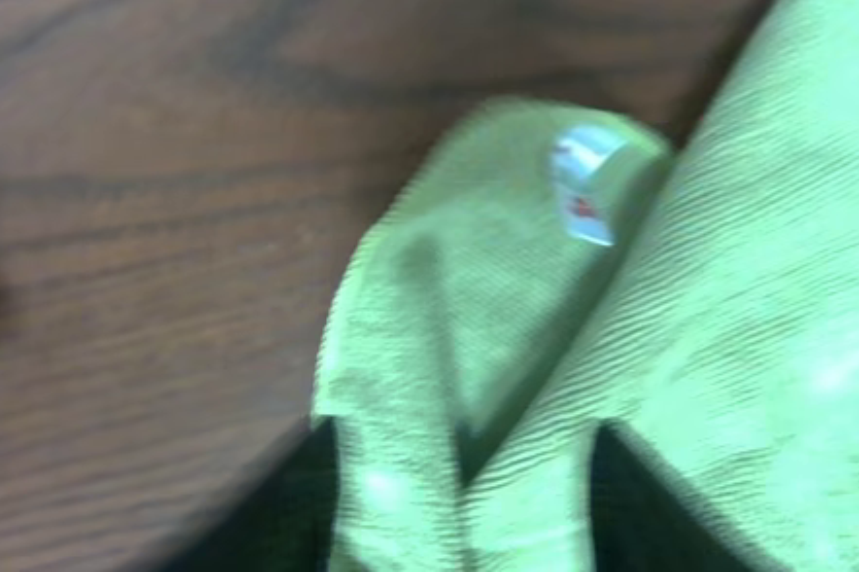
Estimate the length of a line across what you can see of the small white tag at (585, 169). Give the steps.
Real size ≈ 3.4 cm
Opposite edges: (578, 235), (591, 127)
Size in the image = √((591 - 578)² + (235 - 127)²) = 109 px
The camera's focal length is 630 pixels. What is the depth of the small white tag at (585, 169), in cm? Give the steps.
Distance from the camera = focal length · real size / size in the image = 630 · 3.4 / 109 = 19.7 cm
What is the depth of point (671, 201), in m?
0.183
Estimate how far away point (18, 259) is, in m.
0.203
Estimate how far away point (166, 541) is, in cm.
19.2
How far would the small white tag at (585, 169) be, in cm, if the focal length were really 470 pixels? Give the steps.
Distance from the camera = focal length · real size / size in the image = 470 · 3.4 / 109 = 14.7 cm
